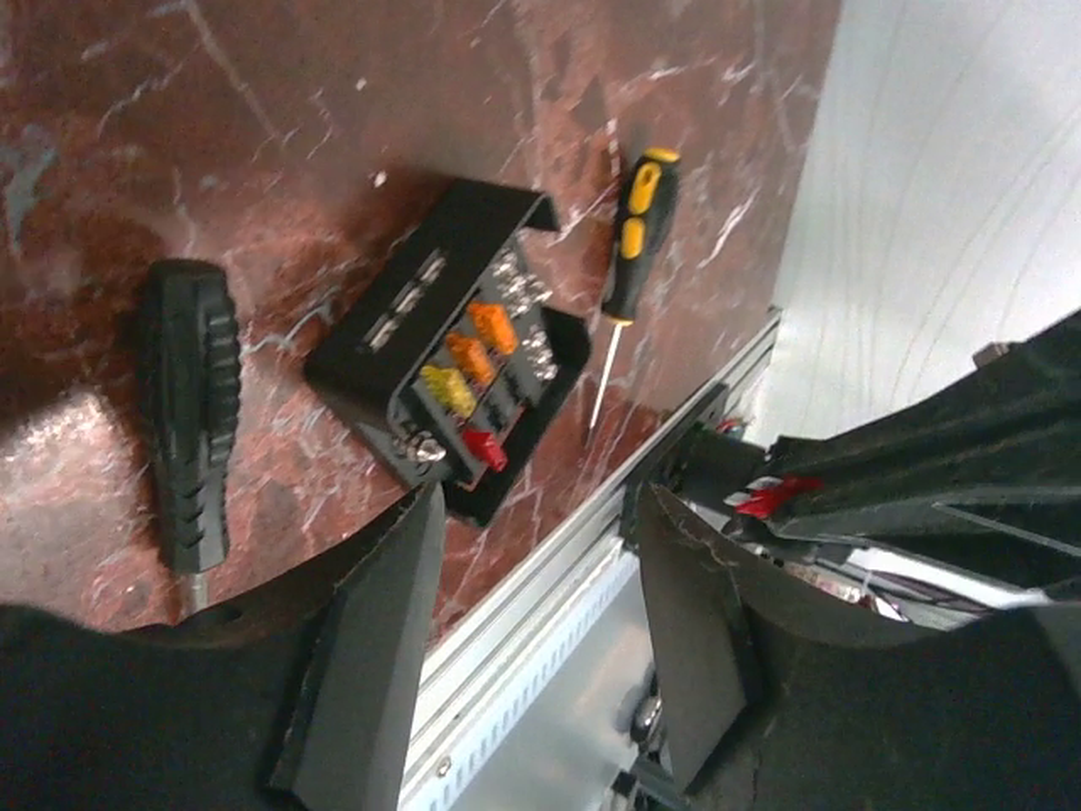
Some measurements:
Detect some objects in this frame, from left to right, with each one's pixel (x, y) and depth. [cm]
1. black screwdriver: [190, 348], 13.4 cm
2. black bit holder box: [367, 369], 17.5 cm
3. orange screwdriver bit: [470, 355], 19.4 cm
4. red screwdriver bit: [483, 445], 21.7 cm
5. orange screwdriver bit: [492, 321], 19.8 cm
6. yellow black screwdriver: [647, 203], 30.4 cm

